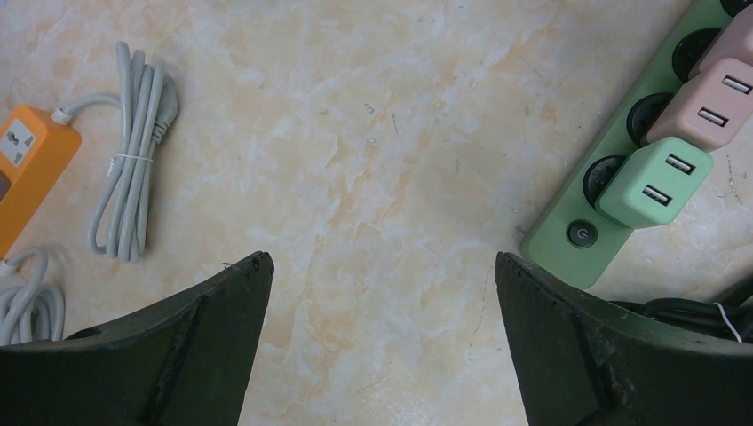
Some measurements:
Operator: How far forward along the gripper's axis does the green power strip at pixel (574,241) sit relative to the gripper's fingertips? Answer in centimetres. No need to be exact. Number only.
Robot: 5
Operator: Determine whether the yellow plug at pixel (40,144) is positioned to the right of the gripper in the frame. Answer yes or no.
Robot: no
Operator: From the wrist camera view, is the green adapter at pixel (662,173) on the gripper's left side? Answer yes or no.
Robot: no
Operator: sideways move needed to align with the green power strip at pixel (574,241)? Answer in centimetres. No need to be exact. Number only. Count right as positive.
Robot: +12
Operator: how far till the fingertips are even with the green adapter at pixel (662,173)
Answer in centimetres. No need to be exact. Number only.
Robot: 5
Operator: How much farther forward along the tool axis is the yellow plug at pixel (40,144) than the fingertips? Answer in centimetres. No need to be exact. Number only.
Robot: 18
